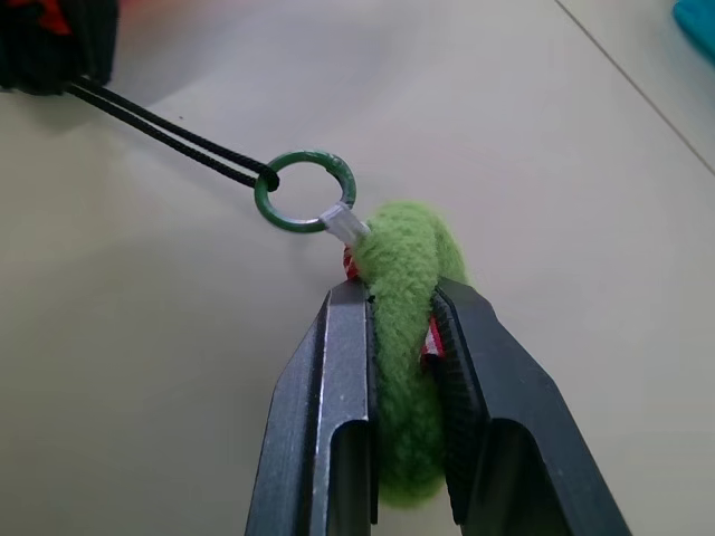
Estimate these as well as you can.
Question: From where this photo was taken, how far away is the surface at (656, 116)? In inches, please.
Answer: 8.8

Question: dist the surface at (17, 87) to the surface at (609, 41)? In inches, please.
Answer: 10.6

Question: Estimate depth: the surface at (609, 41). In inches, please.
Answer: 9.3

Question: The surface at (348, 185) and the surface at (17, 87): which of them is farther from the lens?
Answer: surface at (17, 87)

